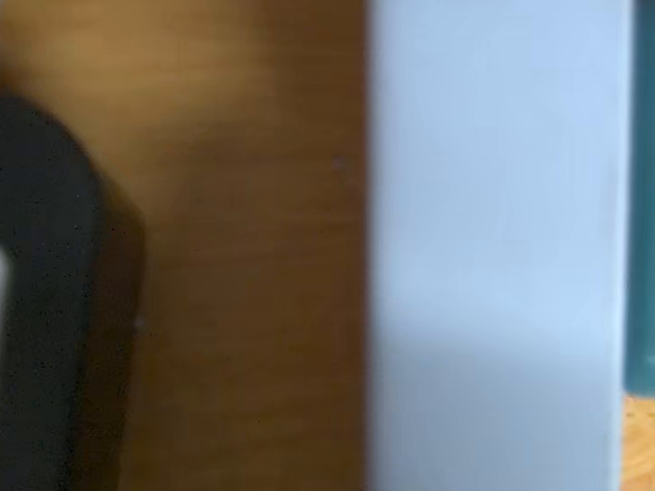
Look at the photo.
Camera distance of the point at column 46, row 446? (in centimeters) ~6.7 cm
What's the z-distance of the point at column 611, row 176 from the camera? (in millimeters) ~56 mm
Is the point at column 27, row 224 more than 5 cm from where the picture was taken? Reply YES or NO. YES
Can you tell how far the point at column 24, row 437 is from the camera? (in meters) ~0.067 m
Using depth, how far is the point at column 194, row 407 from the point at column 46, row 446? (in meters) ~0.032 m
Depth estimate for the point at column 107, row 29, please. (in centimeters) ~10.2 cm
